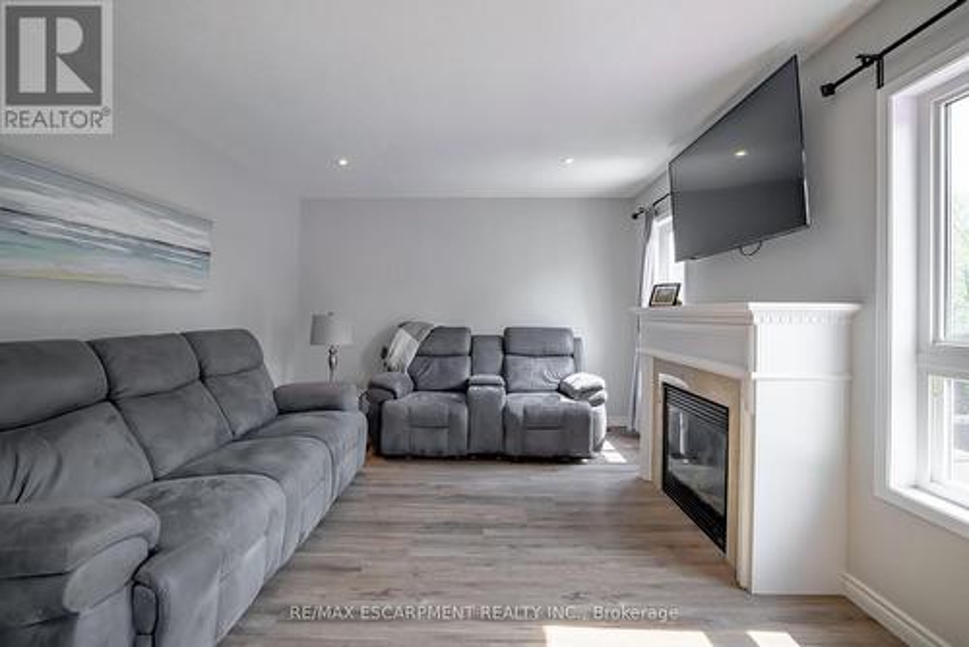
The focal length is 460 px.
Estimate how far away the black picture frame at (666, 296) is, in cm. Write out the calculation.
Opposite edges: (649, 295), (679, 295)
Physical size ≈ 22.6 cm
Size in pixels = 679 - 649 = 30 px
Depth = focal length × physical size / size in pixels = 460 × 22.6 / 30 = 346.5 cm
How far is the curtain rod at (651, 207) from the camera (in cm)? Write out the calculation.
Opposite edges: (631, 217), (670, 195)
Physical size ≈ 40.8 cm
Size in pixels = √((670 - 631)² + (217 - 195)²) = 45 px
Depth = focal length × physical size / size in pixels = 460 × 40.8 / 45 = 417.1 cm
